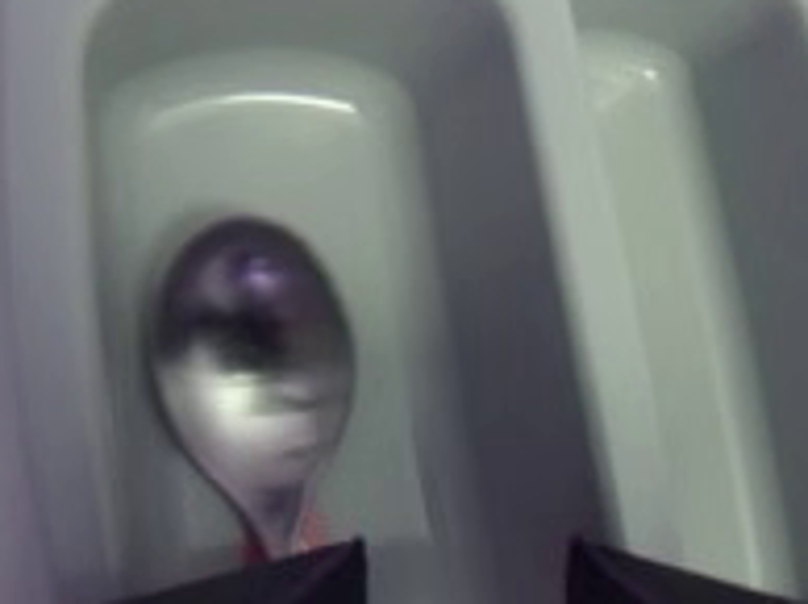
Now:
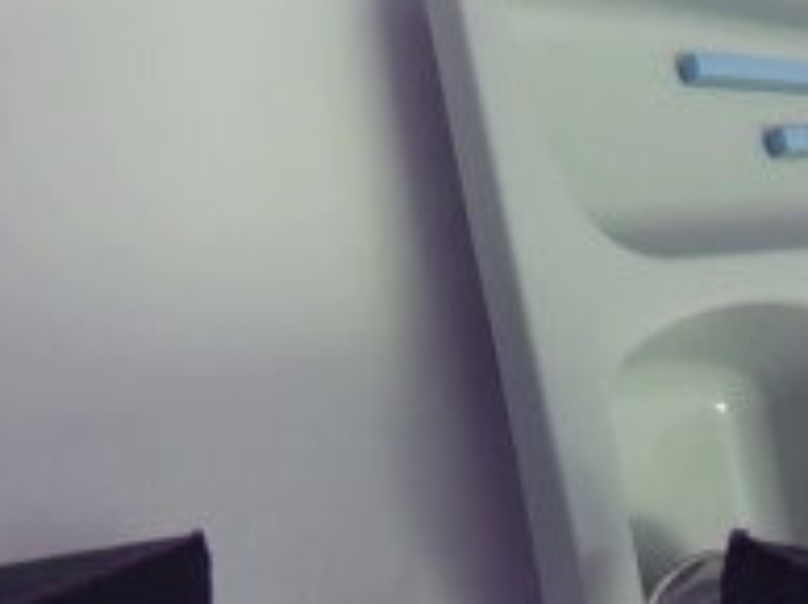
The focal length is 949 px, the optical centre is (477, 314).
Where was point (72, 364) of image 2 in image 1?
out of view
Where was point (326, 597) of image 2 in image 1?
out of view
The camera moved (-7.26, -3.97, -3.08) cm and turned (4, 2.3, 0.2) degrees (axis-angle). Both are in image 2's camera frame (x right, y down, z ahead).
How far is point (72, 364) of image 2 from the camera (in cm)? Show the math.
Same point in image 1: out of view, so can't triangulate
Depth by eye ≈ 14.0 cm
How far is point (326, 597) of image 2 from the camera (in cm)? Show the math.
Same point in image 1: out of view, so can't triangulate
Depth by eye ≈ 14.6 cm
